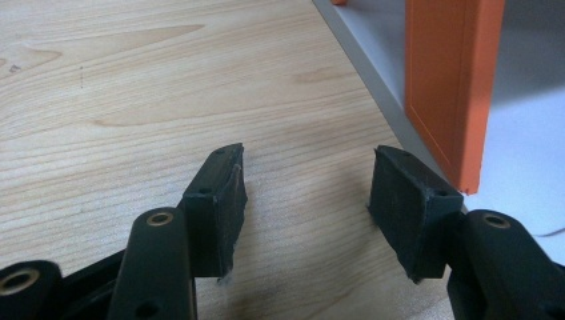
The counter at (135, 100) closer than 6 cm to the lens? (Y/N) N
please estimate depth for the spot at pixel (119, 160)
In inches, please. About 4.5 in from the camera.
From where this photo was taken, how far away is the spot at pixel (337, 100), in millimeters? 131 mm.
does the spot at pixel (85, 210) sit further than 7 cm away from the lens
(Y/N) Y
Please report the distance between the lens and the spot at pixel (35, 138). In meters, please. It's 0.120 m away.
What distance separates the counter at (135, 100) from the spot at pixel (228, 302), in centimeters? roughly 9.6 cm
